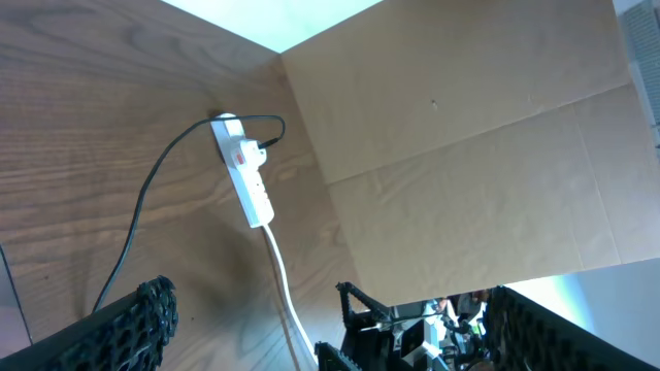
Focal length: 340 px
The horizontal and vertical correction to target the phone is 24.7 cm left and 14.9 cm down.
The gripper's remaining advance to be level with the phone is 11.3 cm.
